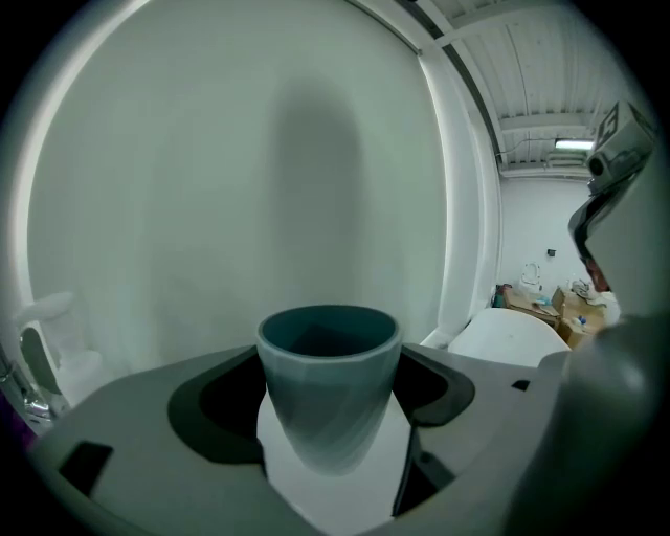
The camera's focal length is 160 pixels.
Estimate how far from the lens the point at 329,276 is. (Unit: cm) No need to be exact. 35 centimetres, roughly.
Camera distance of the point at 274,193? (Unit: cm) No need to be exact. Estimated at 26 centimetres.
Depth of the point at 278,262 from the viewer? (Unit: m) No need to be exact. Its depth is about 0.29 metres.
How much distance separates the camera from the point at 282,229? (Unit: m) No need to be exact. About 0.28 metres.
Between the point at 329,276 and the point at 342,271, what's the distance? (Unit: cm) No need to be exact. roughly 4 centimetres
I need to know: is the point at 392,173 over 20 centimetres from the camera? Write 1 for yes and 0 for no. 1
